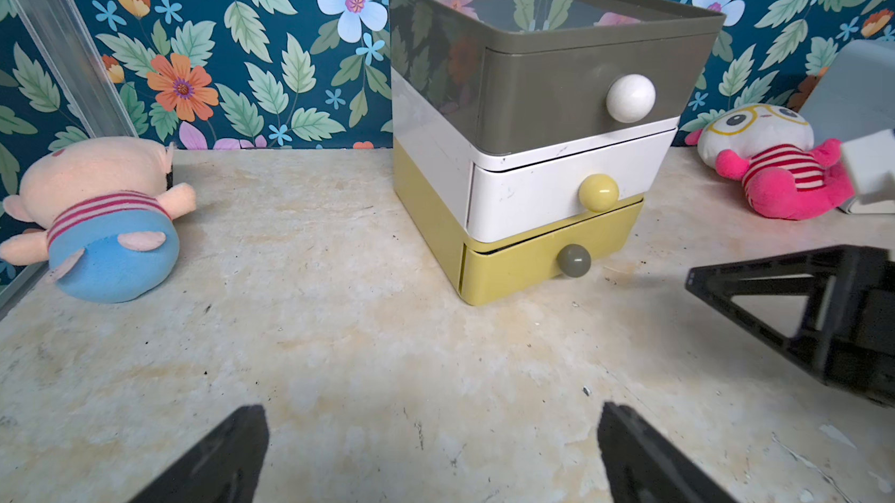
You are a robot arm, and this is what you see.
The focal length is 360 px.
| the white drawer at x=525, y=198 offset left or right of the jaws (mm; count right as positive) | 64 |
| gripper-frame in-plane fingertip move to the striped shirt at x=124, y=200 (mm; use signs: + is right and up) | [-267, -34] |
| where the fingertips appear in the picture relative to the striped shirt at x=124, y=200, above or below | below |
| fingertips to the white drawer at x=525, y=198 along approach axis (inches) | 7 |
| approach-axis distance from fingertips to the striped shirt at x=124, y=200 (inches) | 9 |
